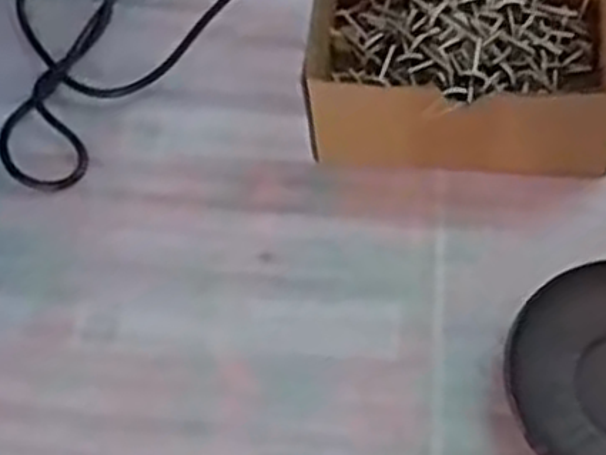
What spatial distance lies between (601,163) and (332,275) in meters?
0.148

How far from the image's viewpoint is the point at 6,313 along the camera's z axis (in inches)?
19.97

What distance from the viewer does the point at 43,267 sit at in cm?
52.0

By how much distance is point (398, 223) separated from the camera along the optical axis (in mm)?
518

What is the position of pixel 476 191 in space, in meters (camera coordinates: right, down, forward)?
(0.091, -0.018, 0.527)

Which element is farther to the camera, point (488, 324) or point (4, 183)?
point (4, 183)

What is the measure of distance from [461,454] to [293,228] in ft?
0.464

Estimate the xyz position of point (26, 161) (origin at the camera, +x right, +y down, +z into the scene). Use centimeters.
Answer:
(-14.2, -3.5, 54.9)

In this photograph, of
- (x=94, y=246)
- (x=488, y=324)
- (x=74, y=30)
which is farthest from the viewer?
(x=74, y=30)

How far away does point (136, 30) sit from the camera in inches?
22.99

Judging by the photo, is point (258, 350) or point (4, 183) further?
point (4, 183)

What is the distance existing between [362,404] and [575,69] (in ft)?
0.694

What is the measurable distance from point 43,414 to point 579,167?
28.1 centimetres

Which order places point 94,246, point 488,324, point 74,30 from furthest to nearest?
point 74,30 → point 94,246 → point 488,324

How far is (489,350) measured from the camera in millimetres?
471

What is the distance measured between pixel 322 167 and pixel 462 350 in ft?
0.410

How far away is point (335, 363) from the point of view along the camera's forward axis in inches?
18.97

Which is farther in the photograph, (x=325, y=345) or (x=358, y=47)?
(x=358, y=47)

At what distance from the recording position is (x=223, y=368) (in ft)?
1.585

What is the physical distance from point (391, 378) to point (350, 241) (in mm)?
77

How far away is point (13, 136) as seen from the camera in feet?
1.826

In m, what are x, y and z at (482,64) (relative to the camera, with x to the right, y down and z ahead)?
(0.093, -0.084, 0.522)

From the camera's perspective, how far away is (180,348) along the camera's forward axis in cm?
49.0
